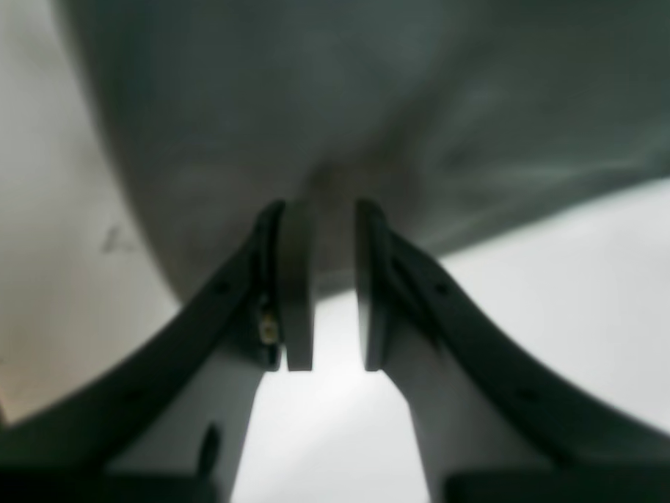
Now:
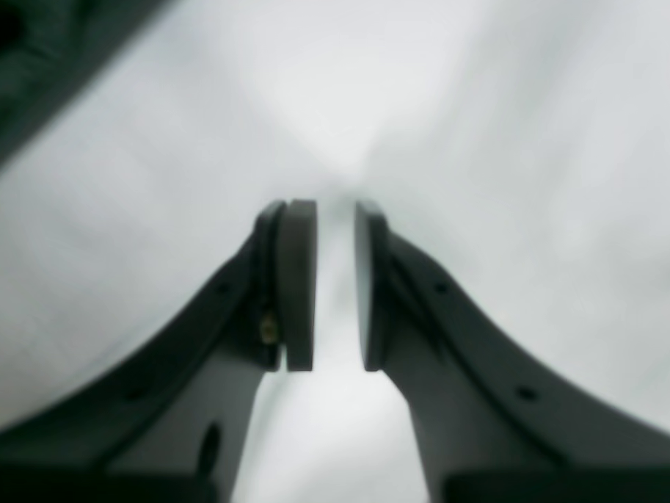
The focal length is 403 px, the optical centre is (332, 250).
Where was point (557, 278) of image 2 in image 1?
out of view
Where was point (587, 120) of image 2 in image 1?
out of view
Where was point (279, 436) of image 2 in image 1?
out of view
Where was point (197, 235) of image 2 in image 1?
hidden
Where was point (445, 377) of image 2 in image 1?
on the gripper
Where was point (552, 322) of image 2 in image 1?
out of view
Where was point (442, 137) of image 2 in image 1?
out of view
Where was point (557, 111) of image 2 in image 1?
out of view
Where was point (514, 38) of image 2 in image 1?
out of view
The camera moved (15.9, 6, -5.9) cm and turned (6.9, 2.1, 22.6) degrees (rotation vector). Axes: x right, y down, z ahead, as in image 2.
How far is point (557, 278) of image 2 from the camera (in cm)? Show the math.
In image 1: out of view, so can't triangulate
Estimated depth ≈ 17.8 cm
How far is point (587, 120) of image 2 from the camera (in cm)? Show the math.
In image 1: out of view, so can't triangulate
Estimated depth ≈ 18.0 cm
